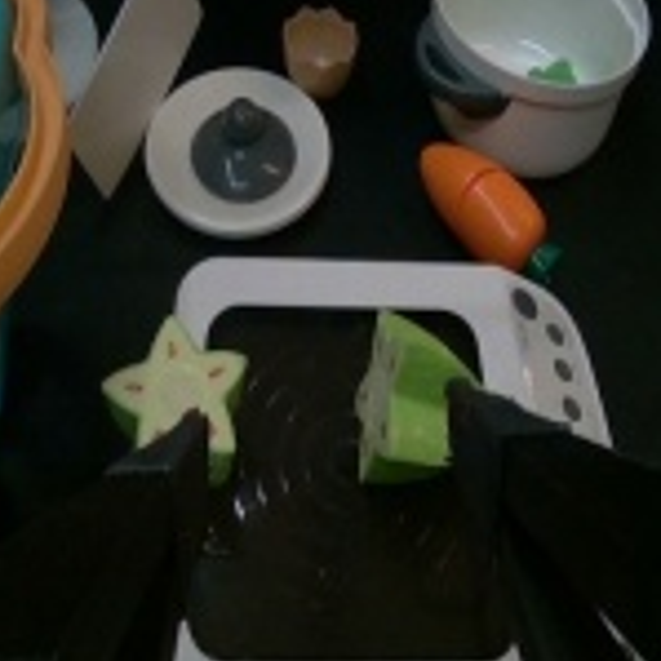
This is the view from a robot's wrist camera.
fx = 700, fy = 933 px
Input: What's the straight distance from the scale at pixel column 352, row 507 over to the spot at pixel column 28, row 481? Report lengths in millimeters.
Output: approx. 163 millimeters
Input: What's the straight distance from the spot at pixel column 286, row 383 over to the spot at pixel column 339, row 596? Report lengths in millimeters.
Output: approx. 91 millimeters
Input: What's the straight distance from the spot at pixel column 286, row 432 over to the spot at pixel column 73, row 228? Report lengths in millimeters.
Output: approx. 176 millimeters
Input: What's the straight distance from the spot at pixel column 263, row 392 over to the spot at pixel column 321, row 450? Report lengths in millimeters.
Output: approx. 39 millimeters
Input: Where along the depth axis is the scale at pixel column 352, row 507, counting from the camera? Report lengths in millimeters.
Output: approx. 336 millimeters
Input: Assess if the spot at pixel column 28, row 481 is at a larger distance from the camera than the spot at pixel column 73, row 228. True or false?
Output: false
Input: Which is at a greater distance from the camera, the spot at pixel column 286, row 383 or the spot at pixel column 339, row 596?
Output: the spot at pixel column 286, row 383
